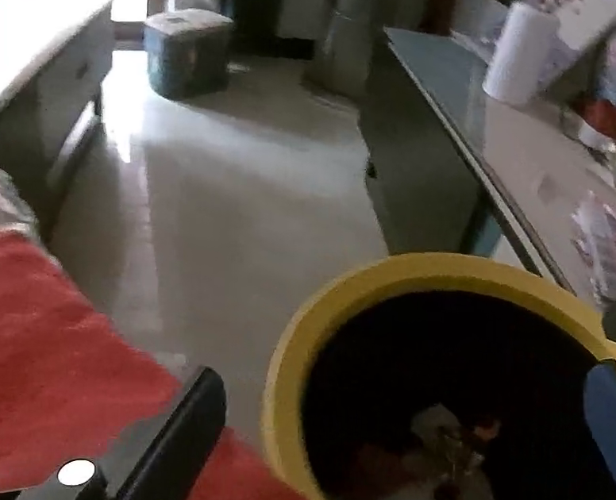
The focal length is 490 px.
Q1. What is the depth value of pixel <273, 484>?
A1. 16.0cm

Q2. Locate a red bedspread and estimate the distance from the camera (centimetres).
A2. <3, 313>, 18.7cm

